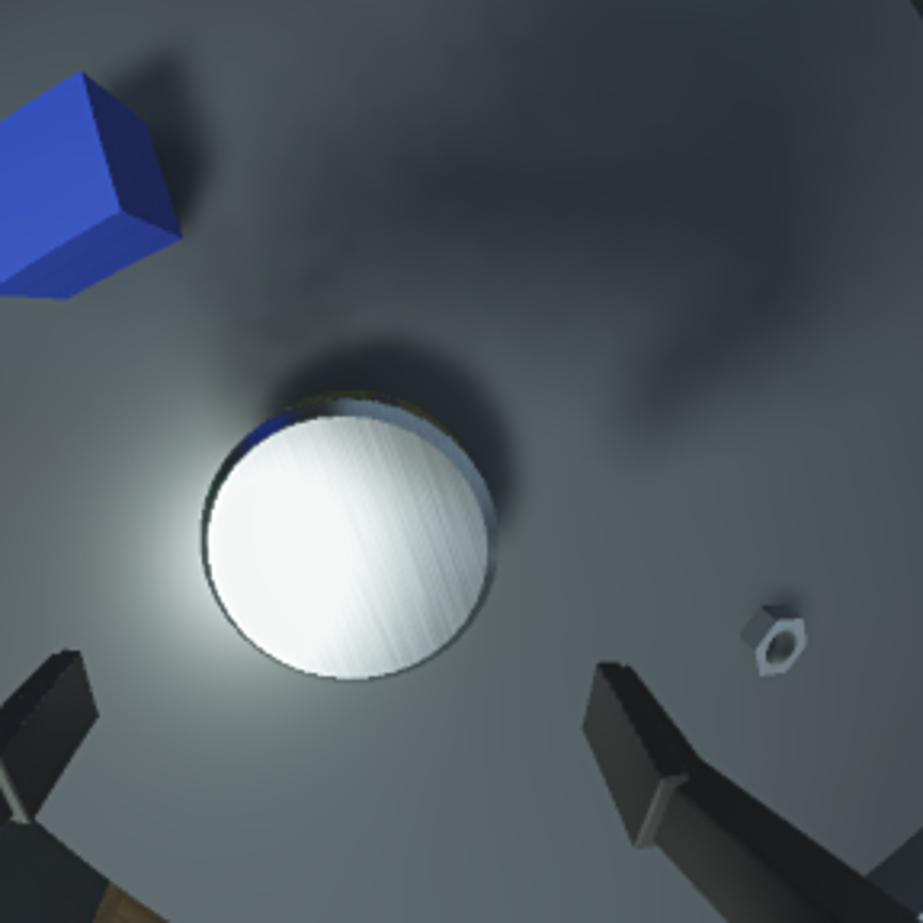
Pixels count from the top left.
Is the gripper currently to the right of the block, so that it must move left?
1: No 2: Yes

2

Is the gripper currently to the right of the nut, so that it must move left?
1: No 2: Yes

1

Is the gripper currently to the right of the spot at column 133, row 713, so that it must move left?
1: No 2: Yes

2

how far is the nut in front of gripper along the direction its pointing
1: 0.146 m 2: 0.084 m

2

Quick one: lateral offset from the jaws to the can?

0.001 m right

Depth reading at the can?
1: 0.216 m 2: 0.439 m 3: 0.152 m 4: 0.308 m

3

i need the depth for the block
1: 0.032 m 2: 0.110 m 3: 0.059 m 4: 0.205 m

2

